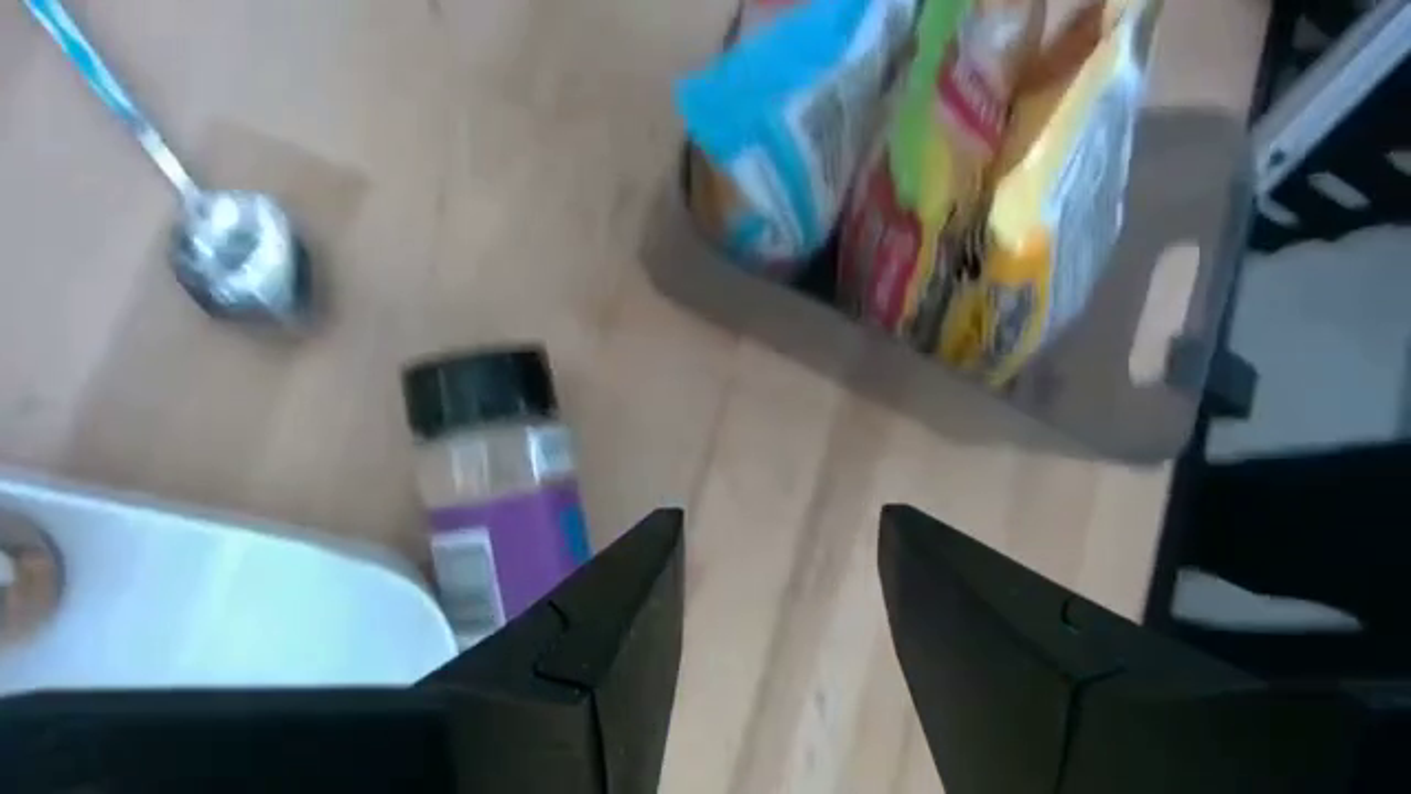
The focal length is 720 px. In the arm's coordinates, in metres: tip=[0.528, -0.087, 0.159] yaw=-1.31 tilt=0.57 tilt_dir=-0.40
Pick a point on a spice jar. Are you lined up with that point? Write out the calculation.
Spice jar: pixel (497, 481)
Where the gripper would land: (581, 498)
Gap right in the picture: about -0.032 m
Gap up in the picture: about 0.007 m
Picture right, in the arm's axes = (cos(yaw), sin(yaw)) = (cos(-1.31), sin(-1.31)) = (0.258, -0.966)
Picture up, in the arm's axes = (-sin(yaw), cos(yaw)) = (0.966, 0.258)
Move = gap right * picture right + gap up * picture up = -0.032 * (0.258, -0.966) + 0.007 * (0.966, 0.258) = (-0.001, 0.033) m
New position = tip + move = (0.528, -0.087) + (-0.001, 0.033) = (0.527, -0.054) m
Length of the move = sqrt((-0.001)^2 + 0.033^2) = 0.033 m
Lined up (within 0.02 m)? 0.033 >= 0.02, so no
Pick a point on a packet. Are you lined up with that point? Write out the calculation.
Packet: pixel (1041, 245)
Where the gripper would land: (581, 498)
Gap right in the picture: about 0.092 m
Gap up in the picture: about 0.065 m
Picture right, in the arm's axes = (cos(yaw), sin(yaw)) = (cos(-1.31), sin(-1.31)) = (0.258, -0.966)
Picture up, in the arm's axes = (-sin(yaw), cos(yaw)) = (0.966, 0.258)
Move = gap right * picture right + gap up * picture up = 0.092 * (0.258, -0.966) + 0.065 * (0.966, 0.258) = (0.087, -0.072) m
New position = tip + move = (0.528, -0.087) + (0.087, -0.072) = (0.615, -0.159) m
Length of the move = sqrt(0.087^2 + (-0.072)^2) = 0.113 m
Lined up (within 0.02 m)? 0.113 >= 0.02, so no
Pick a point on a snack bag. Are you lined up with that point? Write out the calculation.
Snack bag: pixel (781, 102)
Where the gripper would land: (581, 498)
Gap right in the picture: about 0.015 m
Gap up in the picture: about 0.084 m
Picture right, in the arm's axes = (cos(yaw), sin(yaw)) = (cos(-1.31), sin(-1.31)) = (0.258, -0.966)
Picture up, in the arm's axes = (-sin(yaw), cos(yaw)) = (0.966, 0.258)
Move = gap right * picture right + gap up * picture up = 0.015 * (0.258, -0.966) + 0.084 * (0.966, 0.258) = (0.085, 0.007) m
New position = tip + move = (0.528, -0.087) + (0.085, 0.007) = (0.613, -0.080) m
Length of the move = sqrt(0.085^2 + 0.007^2) = 0.085 m
Lined up (within 0.02 m)? 0.085 >= 0.02, so no
